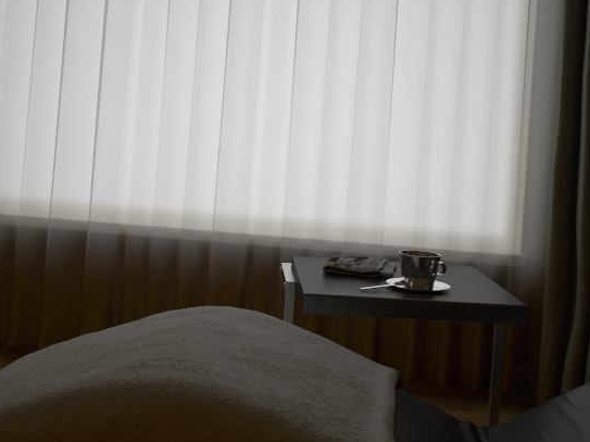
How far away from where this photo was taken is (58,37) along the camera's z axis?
3.26 metres

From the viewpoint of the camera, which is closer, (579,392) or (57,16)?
(579,392)

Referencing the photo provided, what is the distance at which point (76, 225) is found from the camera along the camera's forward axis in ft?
10.9

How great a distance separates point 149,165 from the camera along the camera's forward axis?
10.7 ft

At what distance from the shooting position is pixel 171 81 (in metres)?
3.21

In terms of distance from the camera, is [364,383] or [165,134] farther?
[165,134]

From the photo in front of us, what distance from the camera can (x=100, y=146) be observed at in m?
3.25

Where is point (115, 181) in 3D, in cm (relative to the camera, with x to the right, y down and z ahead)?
(-61, -13, 327)

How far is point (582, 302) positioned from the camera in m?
2.99

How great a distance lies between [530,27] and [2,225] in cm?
191

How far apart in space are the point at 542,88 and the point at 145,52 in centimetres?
133

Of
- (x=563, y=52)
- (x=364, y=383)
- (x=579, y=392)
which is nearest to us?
(x=364, y=383)

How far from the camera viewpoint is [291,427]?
1433 millimetres

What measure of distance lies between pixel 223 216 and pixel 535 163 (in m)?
1.04

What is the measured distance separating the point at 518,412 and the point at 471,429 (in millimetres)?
1331

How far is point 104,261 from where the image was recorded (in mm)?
3294

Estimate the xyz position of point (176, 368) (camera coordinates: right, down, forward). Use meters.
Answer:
(-0.18, 0.22, 1.50)

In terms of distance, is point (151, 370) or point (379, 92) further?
point (379, 92)

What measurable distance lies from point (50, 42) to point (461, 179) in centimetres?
147

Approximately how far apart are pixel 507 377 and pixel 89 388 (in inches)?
79.4

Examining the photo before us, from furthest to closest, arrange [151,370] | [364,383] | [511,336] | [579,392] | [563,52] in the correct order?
1. [511,336]
2. [563,52]
3. [579,392]
4. [364,383]
5. [151,370]

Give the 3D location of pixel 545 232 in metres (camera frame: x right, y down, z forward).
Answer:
(0.82, 0.04, 3.17)

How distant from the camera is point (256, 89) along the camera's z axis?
10.5 feet
